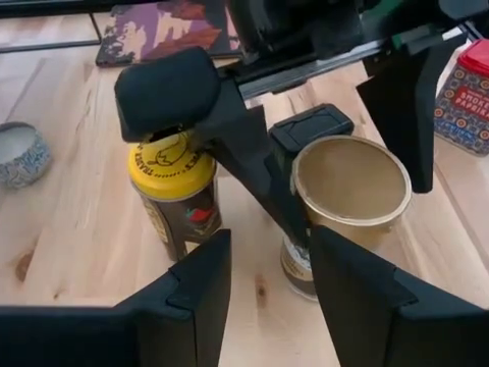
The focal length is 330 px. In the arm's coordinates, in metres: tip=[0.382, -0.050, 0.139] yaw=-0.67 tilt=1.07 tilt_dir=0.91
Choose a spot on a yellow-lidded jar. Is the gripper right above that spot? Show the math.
Yellow-lidded jar: pixel (171, 174)
Spot straight below the gripper: (260, 357)
Offset right in the image ≈ -0.047 m
Offset up in the image ≈ 0.060 m
Image right, in the arm's axes = (cos(yaw), sin(yaw)) = (cos(-0.67), sin(-0.67)) = (0.784, -0.621)
Image up, in the arm's axes = (-sin(yaw), cos(yaw)) = (0.621, 0.784)
Move = offset right × image right + offset up × image up = -0.047 × (0.784, -0.621) + 0.060 × (0.621, 0.784) = (0.000, 0.076) m
Goal = tip + move = (0.382, -0.050) + (0.000, 0.076) = (0.382, 0.026) m
Length of the move = √(0.000² + 0.076²) = 0.076 m
Lined up (within 0.02 m)? 0.076 ≥ 0.02, so no
